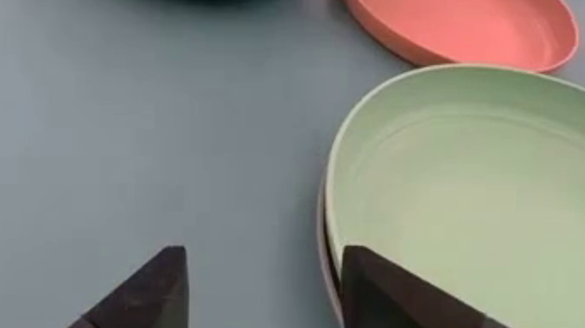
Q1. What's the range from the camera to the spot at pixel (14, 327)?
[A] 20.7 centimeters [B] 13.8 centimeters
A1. [A] 20.7 centimeters

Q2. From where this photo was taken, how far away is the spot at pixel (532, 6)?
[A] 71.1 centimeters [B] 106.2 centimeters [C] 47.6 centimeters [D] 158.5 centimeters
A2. [C] 47.6 centimeters

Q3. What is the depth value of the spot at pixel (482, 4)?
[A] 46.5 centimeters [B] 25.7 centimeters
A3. [A] 46.5 centimeters

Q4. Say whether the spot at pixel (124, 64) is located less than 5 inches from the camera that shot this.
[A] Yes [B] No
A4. [B] No

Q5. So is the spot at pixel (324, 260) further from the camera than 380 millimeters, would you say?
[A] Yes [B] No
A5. [B] No

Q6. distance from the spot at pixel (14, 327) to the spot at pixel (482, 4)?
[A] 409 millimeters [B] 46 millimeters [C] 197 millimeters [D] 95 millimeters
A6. [A] 409 millimeters

